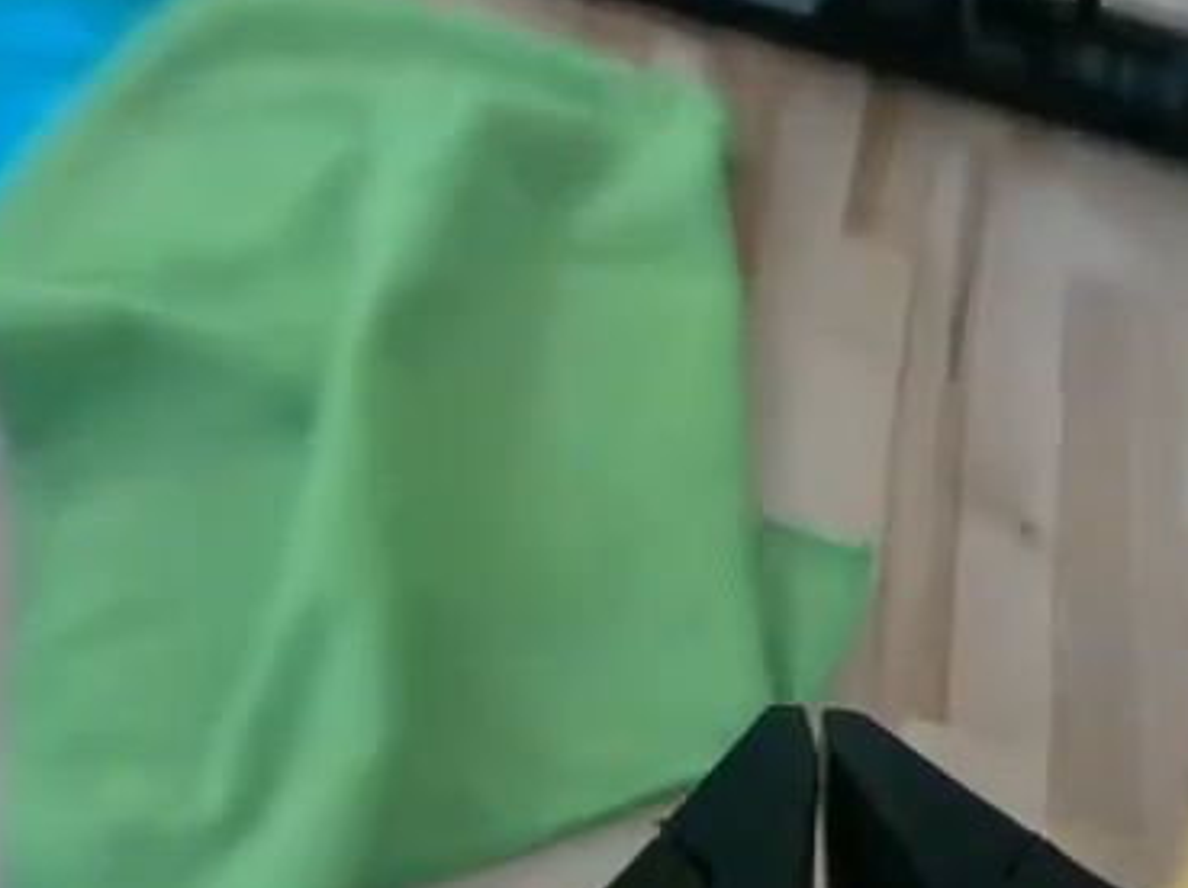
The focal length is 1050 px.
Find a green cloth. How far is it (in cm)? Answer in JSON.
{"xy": [336, 287], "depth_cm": 31.7}
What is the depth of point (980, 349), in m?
0.366
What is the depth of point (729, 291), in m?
0.341
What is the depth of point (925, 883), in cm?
6.8
